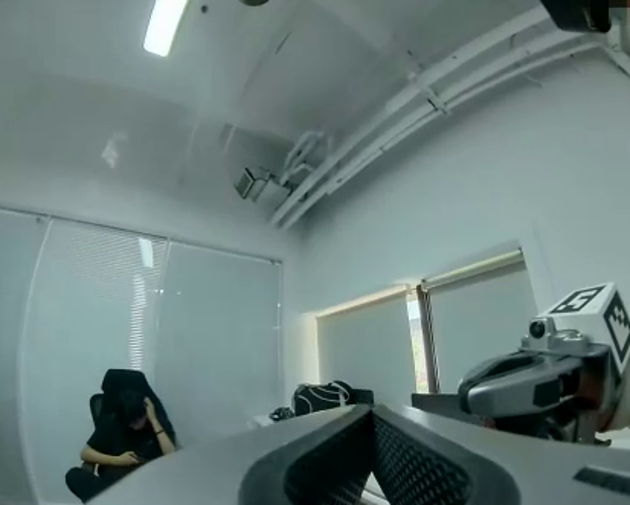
The distance from the camera to the spot at pixel column 394, row 398 is 4.7 feet.
Along the camera's viewing axis, the spot at pixel column 284, row 113 is 8.3 feet out.
Between the spot at pixel column 225, row 106 and the spot at pixel column 356, row 263, the one that lies farther from the camera is the spot at pixel column 225, row 106.
Relative to the spot at pixel column 292, row 369, the spot at pixel column 263, row 173 is further back by 1.3 feet.
The spot at pixel column 394, row 398 lies at a distance from the spot at pixel column 263, row 173 of about 8.6 feet.
